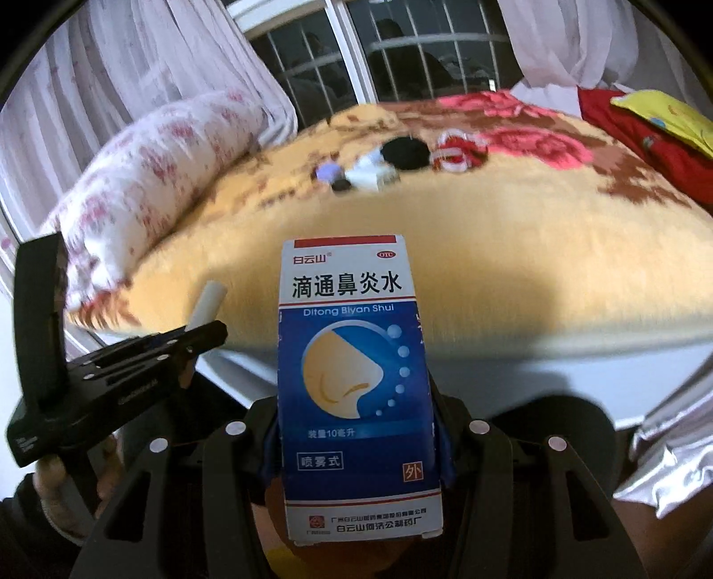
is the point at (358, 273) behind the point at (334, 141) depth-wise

nope

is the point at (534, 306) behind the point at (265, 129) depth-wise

nope

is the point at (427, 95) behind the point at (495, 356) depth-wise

yep

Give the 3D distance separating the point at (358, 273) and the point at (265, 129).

Best guess: 812 millimetres.

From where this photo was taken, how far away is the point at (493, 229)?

Estimated at 159 millimetres.

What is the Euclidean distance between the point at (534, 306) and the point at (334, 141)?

Roughly 534 millimetres in a straight line.

